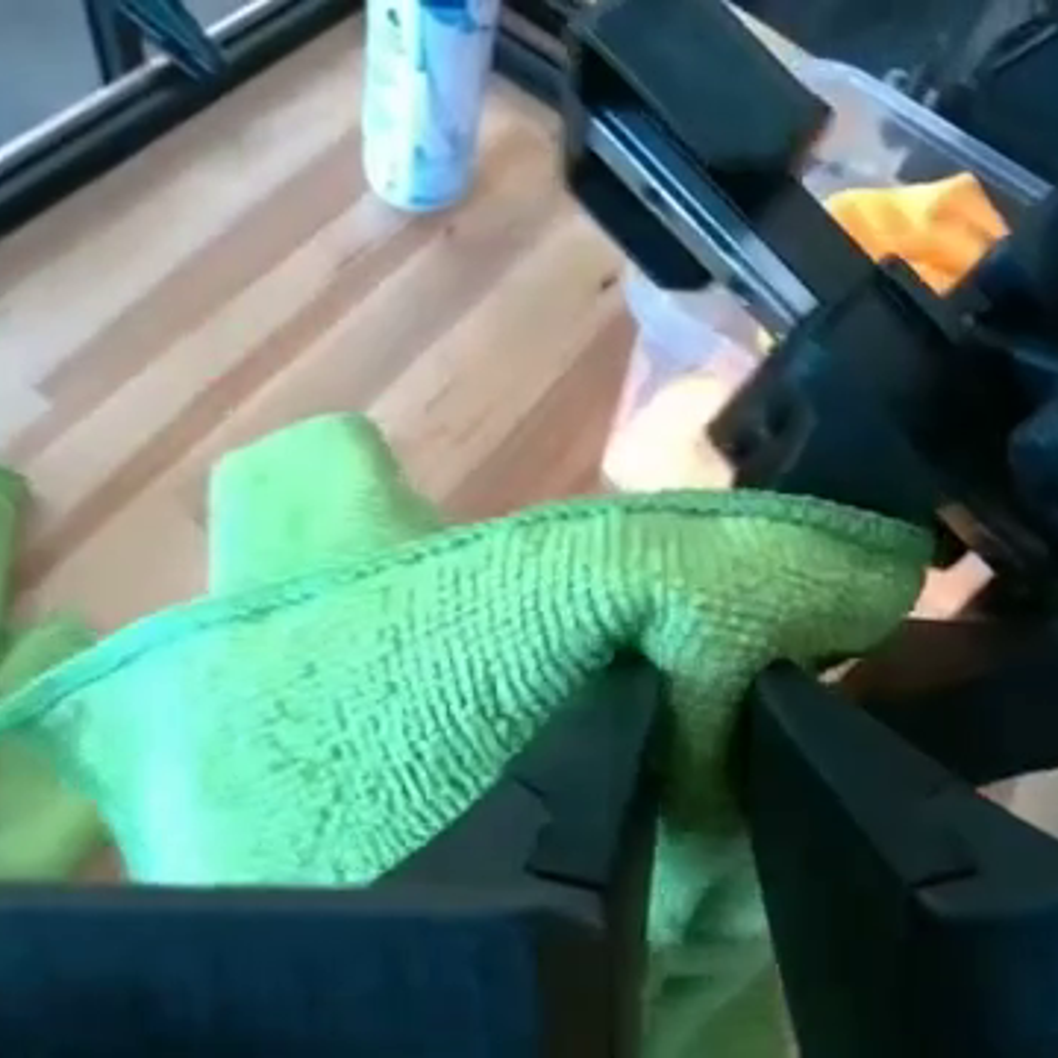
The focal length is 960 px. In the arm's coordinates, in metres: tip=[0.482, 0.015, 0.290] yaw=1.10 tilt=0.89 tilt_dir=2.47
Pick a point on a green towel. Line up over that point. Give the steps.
Green towel: at (686, 683)
Where the gripper would land: (708, 703)
Gap right in the picture ≈ -0.006 m
Gap up in the picture ≈ -0.002 m
Picture right, in the arm's axes = (cos(yaw), sin(yaw)) = (cos(1.10), sin(1.10)) = (0.454, 0.891)
Picture up, in the arm's axes = (-sin(yaw), cos(yaw)) = (-0.891, 0.454)
Move = gap right × picture right + gap up × picture up = -0.006 × (0.454, 0.891) + (-0.002) × (-0.891, 0.454) = (-0.001, -0.006) m
New position = tip + move = (0.482, 0.015) + (-0.001, -0.006) = (0.481, 0.009) m
Distance to move = √((-0.001)² + (-0.006)²) = 0.006 m
Lined up before moving (within 0.02 m)? 0.006 < 0.02, so yes
